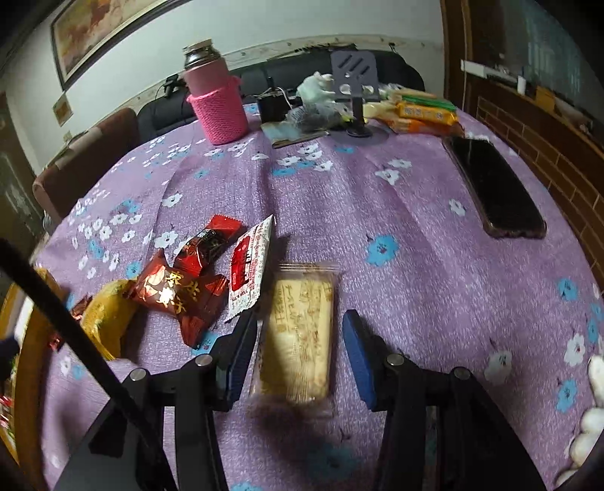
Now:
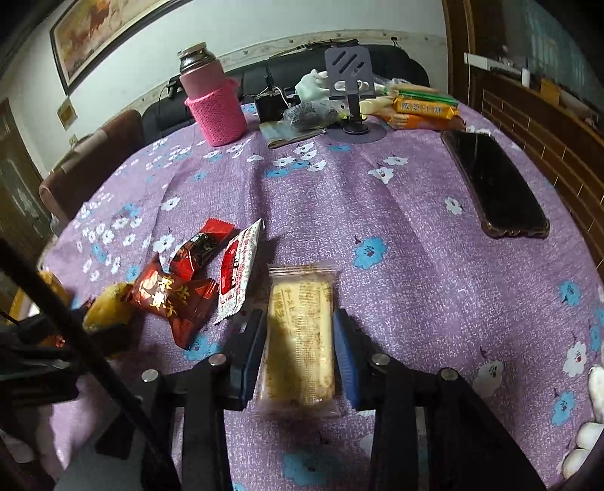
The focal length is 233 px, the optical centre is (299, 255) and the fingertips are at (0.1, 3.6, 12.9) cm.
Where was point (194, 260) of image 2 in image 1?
[202, 256]
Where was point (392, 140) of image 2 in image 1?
[395, 144]
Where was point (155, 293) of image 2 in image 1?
[162, 289]
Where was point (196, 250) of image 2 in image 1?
[204, 246]
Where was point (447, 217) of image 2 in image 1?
[452, 218]
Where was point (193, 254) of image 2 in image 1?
[201, 250]
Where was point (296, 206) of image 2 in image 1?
[305, 204]
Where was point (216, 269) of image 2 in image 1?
[224, 265]
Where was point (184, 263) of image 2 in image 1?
[190, 259]
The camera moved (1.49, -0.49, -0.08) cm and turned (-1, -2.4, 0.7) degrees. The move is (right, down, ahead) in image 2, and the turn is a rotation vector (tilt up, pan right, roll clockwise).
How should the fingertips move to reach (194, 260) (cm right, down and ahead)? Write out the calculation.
Same point in image 1: (202, 256)
Lens distortion: too large to triangulate
Depth by eye ≈ 16.4 cm
Right of the camera ≈ -7.9 cm
Down from the camera ≈ 0.4 cm
From the fingertips = (right, down, depth) - fingertips = (-7.9, 0.4, 16.4) - (0.1, 3.6, 12.9) = (-8.0, -3.2, 3.5) cm
Is that point where the fingertips would close? no
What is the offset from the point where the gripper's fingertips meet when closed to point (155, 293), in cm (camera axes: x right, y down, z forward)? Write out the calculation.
Same point in image 1: (162, 289)
Lens distortion: too large to triangulate
Depth by eye ≈ 12.8 cm
Right of the camera ≈ -9.3 cm
Down from the camera ≈ 2.4 cm
From the fingertips = (right, down, depth) - fingertips = (-9.3, 2.4, 12.8) - (0.1, 3.6, 12.9) = (-9.4, -1.2, -0.1) cm
Is that point where the fingertips would close? no
